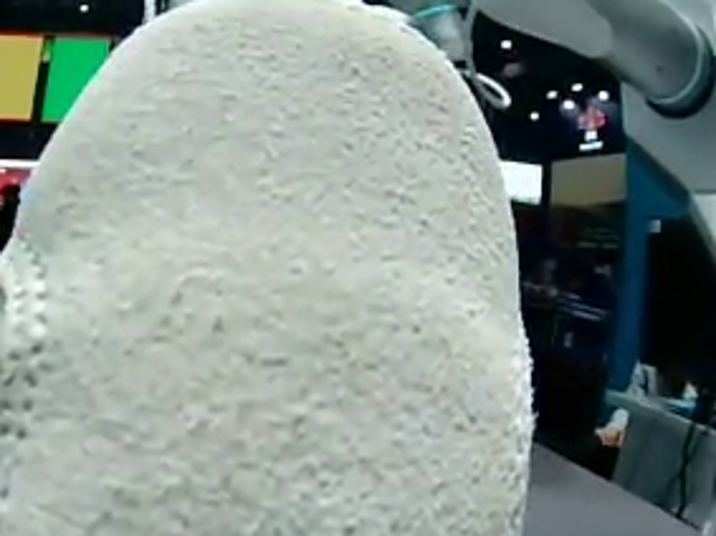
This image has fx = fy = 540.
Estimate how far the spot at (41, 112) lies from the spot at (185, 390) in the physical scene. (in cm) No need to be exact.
My estimate is 557 cm.
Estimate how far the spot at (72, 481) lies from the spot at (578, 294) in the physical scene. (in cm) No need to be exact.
My estimate is 470 cm.
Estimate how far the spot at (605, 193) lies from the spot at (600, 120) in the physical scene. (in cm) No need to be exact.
My estimate is 71 cm.
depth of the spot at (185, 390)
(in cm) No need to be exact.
It's 5 cm away.
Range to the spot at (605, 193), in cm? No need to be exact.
Close to 425 cm.
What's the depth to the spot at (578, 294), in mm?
Maybe 4325 mm.
